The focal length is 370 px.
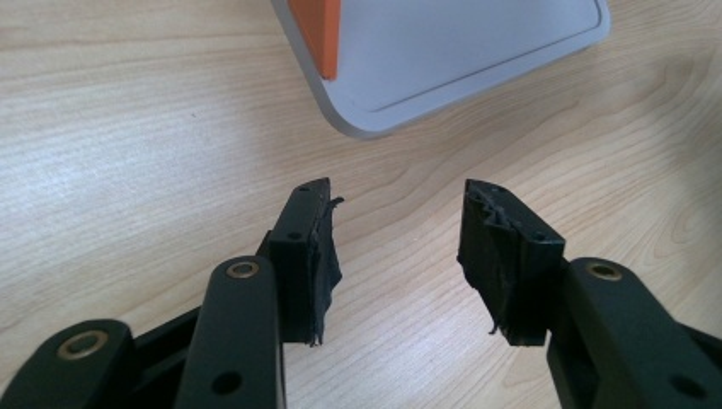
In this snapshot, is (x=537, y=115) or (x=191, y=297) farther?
(x=537, y=115)

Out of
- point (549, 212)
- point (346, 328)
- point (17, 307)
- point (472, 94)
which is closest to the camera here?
point (17, 307)

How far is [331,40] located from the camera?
0.15 meters

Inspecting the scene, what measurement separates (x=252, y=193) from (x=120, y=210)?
0.159ft

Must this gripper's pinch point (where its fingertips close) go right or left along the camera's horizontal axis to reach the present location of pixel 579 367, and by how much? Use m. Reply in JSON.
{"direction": "right", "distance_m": 0.031}

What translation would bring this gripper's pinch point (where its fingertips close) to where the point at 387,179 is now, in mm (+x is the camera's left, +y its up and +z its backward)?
(-3, 15, -74)

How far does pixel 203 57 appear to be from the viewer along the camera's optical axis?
0.505 feet

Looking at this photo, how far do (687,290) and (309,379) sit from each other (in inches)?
12.36

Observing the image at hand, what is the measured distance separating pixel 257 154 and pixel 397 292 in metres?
0.09

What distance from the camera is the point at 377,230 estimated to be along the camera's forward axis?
180 millimetres

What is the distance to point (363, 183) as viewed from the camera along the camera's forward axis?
0.588ft

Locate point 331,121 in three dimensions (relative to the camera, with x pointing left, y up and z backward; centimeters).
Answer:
(1.4, 3.9, -17.3)

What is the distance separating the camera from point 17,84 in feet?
0.42

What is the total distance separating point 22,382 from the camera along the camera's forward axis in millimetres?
50

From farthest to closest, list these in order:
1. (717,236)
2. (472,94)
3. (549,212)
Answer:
(717,236) → (549,212) → (472,94)

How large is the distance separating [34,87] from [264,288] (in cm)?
12.7

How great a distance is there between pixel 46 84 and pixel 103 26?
3.0 cm

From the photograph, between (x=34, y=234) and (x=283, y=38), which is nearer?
(x=34, y=234)

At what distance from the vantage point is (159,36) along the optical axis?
0.15 meters

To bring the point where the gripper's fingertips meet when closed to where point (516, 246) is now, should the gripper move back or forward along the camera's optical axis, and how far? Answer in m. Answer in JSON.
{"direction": "back", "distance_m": 0.032}

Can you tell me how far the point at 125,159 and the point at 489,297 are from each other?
135mm

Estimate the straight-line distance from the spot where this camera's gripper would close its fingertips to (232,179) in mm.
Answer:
77

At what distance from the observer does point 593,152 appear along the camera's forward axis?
10.24 inches

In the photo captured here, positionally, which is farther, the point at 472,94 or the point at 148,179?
the point at 472,94

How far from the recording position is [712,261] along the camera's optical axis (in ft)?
1.04

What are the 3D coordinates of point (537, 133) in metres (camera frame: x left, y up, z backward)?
(-0.113, 0.046, -0.237)

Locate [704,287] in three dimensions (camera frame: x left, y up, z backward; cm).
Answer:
(-28.5, -6.8, -30.5)
